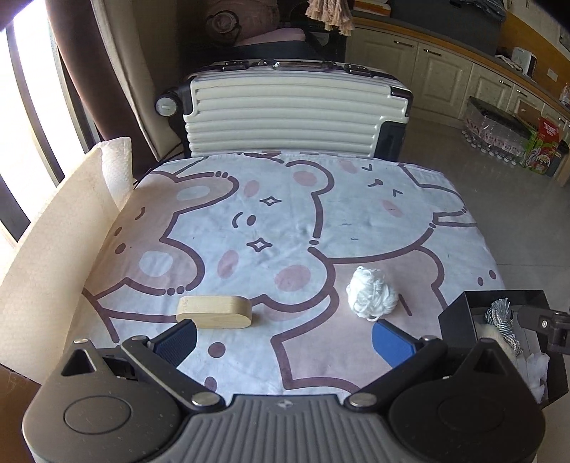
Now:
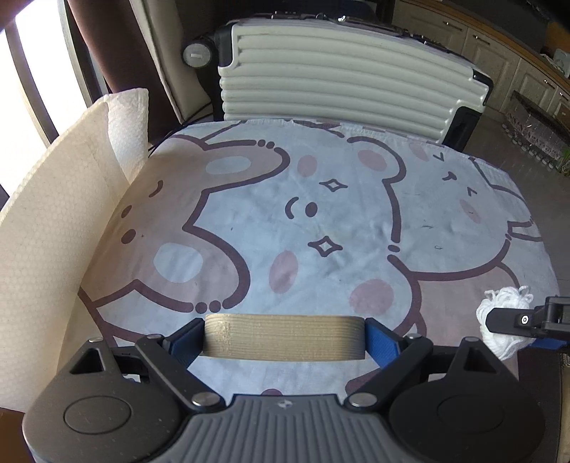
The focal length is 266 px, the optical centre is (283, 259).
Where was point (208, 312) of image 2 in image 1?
[176, 294]
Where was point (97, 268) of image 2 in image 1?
[96, 273]
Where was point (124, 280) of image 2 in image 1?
[117, 278]
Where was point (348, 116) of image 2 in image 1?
[288, 145]
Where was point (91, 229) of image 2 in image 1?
[92, 243]
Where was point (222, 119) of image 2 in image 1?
[189, 157]
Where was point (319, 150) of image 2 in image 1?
[262, 175]
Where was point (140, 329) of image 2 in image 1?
[129, 309]
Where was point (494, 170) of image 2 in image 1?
[426, 172]
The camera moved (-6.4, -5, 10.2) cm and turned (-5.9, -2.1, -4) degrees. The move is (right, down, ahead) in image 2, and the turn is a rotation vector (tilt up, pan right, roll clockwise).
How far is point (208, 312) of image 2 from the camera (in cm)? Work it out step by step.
Same point in image 1: (176, 294)
Lens distortion: too large to triangulate
Estimated depth ≈ 24.9 cm
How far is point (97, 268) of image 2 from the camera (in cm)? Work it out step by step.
Same point in image 1: (96, 273)
Lens distortion: too large to triangulate
Estimated depth ≈ 28.3 cm
